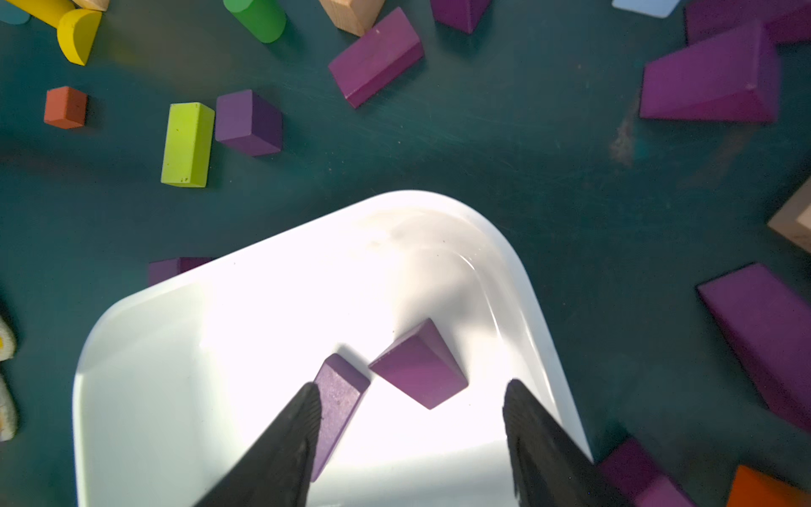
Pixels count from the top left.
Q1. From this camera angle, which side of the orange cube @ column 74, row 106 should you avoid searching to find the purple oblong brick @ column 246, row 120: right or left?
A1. left

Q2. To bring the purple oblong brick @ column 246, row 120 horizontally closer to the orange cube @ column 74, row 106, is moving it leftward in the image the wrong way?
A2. no

